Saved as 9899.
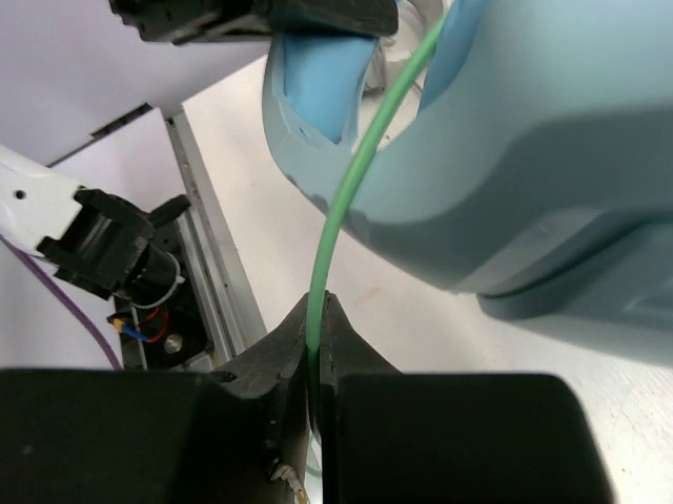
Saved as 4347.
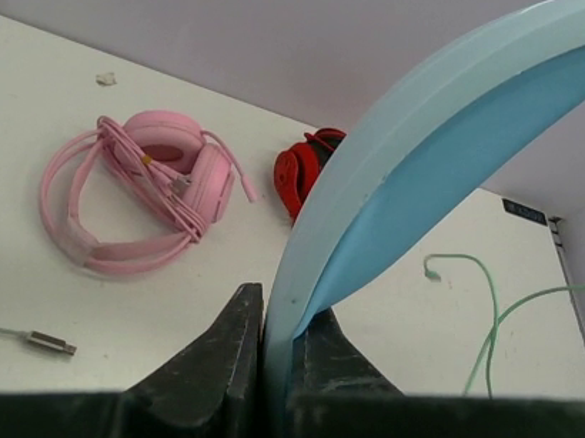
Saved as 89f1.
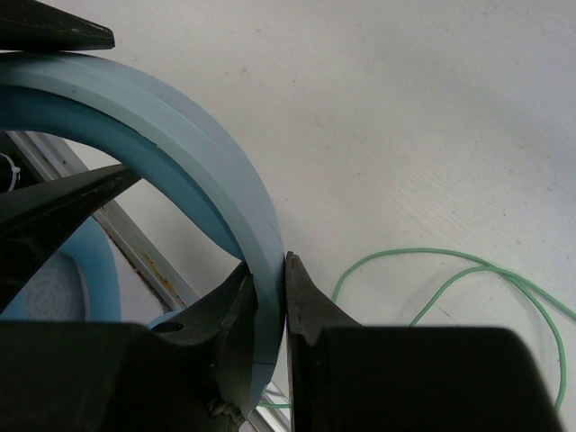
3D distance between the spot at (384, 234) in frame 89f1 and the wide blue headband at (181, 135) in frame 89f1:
239 mm
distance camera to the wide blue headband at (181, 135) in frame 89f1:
107 mm
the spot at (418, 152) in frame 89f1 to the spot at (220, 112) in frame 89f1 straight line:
203 mm
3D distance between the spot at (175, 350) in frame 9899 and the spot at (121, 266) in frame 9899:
106 mm
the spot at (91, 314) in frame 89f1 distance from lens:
179 mm
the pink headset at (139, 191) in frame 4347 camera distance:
664 mm
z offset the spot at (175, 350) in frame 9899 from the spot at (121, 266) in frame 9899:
60 mm
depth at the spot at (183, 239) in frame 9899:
482 mm
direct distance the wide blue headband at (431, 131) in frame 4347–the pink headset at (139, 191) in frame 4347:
601 mm
